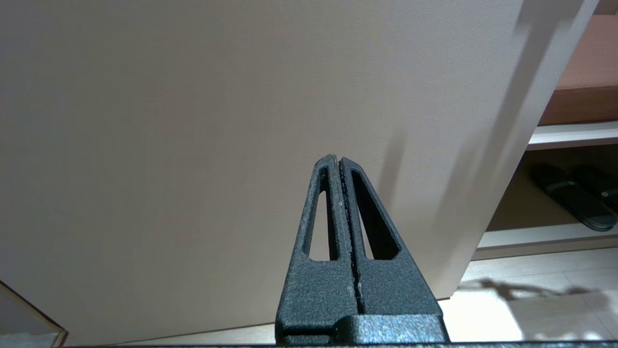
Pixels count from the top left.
I want the one farther from the camera, the surface at <585, 42> or the surface at <229, 260>.
Options: the surface at <585, 42> | the surface at <229, 260>
Answer: the surface at <585, 42>
distance camera the surface at <163, 192>
Options: 491 millimetres | 65 millimetres | 250 millimetres | 127 millimetres
Answer: 491 millimetres
distance from camera to the surface at <235, 267>?
Options: 431 millimetres | 292 millimetres | 198 millimetres | 637 millimetres
Answer: 637 millimetres
How far does the surface at <213, 297> lie from the point of view of this shot?
Options: 487 millimetres | 337 millimetres | 233 millimetres | 703 millimetres
Answer: 703 millimetres
Tell me the distance between the camera and the surface at <442, 255>.
Options: 321 millimetres | 699 millimetres
Answer: 699 millimetres
Compute the norm of the vector from the surface at <585, 42> to the surface at <213, 297>.
Options: 758 millimetres | 1073 millimetres | 1519 millimetres
Answer: 1073 millimetres
Find the depth of the surface at <175, 236>.
Options: 2455 millimetres | 1171 millimetres | 559 millimetres | 5146 millimetres
Answer: 559 millimetres
